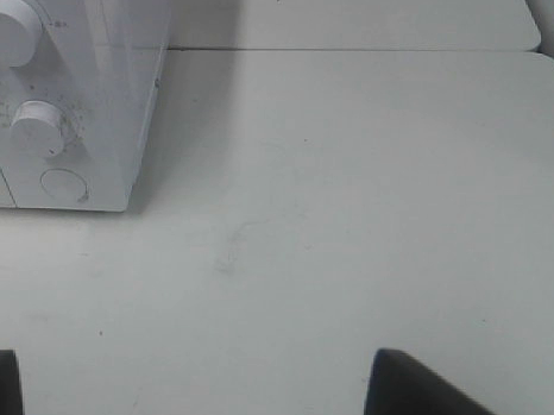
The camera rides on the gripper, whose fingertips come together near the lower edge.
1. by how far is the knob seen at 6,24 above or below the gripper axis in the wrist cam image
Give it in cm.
6.5 up
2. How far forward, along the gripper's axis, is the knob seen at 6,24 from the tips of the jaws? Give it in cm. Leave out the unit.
25.7
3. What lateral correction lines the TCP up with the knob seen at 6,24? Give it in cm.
9.8 left
